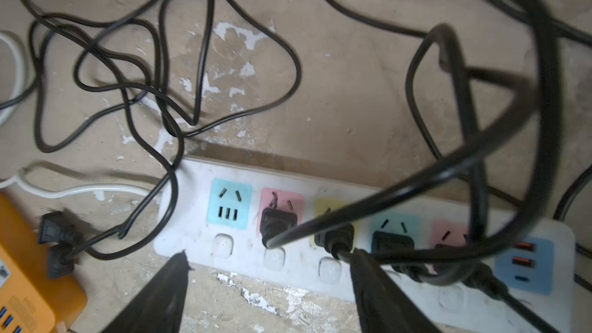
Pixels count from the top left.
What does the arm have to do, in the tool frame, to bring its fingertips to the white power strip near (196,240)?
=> left by 2.3 in, down by 2.7 in and forward by 2.7 in
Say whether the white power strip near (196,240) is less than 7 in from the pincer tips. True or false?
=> true
